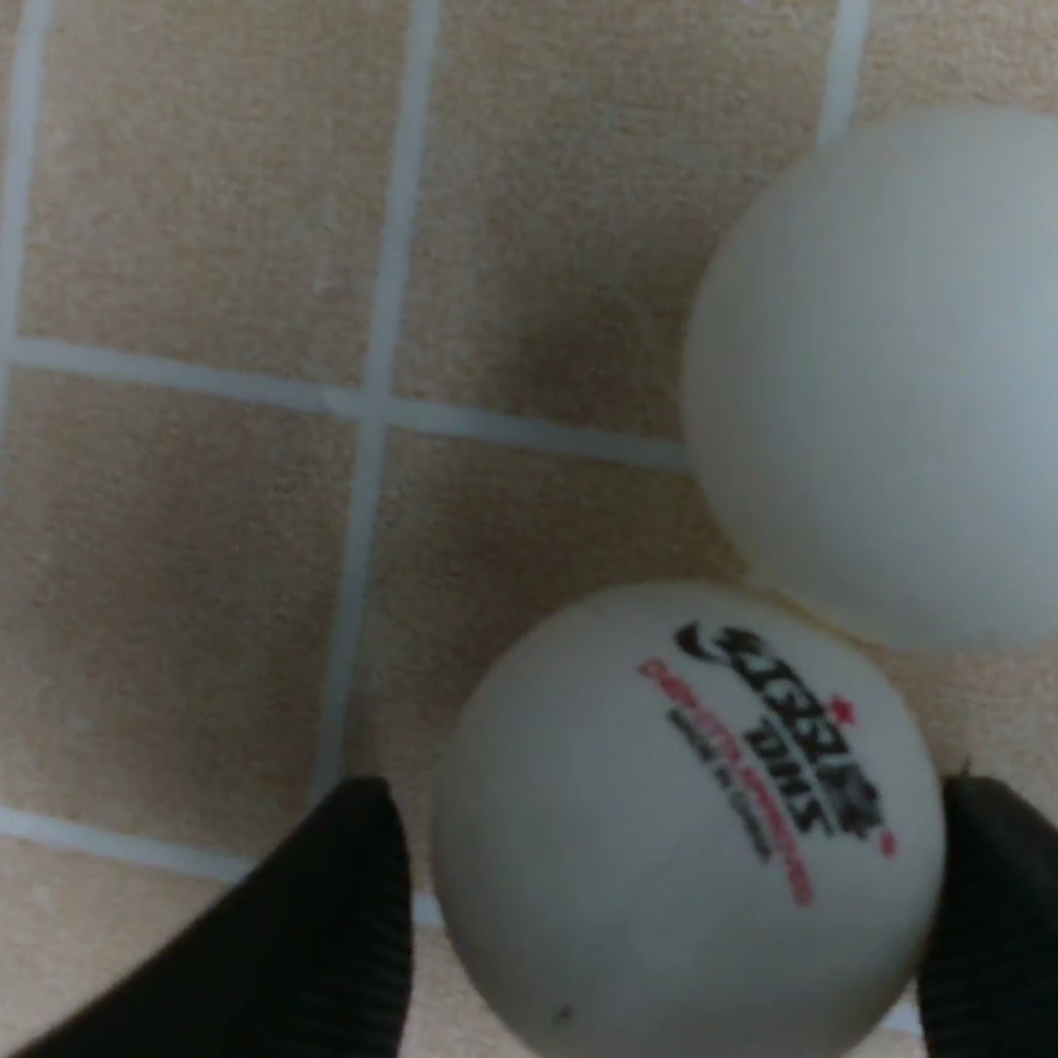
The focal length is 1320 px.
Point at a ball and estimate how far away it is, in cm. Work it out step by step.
Pixel: (691, 803)
Edge pixels: (432, 820), (941, 820)
Size in pixels = 941 - 432 = 509 px
Actual size ≈ 3.8 cm
Depth = focal length · actual size / size in pixels = 1320 · 3.8 / 509 = 9.9 cm
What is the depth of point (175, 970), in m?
0.08
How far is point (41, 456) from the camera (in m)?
0.14
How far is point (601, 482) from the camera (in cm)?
12.9
